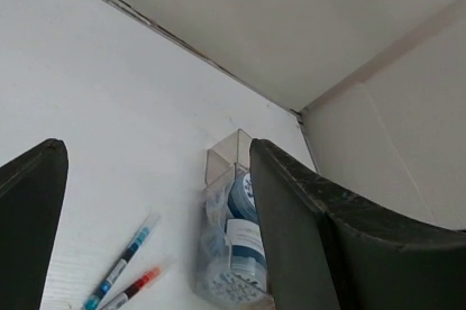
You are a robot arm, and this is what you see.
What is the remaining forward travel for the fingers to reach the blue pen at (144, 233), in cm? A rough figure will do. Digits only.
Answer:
10
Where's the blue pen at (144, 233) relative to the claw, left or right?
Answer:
left
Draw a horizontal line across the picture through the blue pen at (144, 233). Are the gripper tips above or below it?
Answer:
above
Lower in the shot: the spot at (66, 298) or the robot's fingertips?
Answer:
the spot at (66, 298)
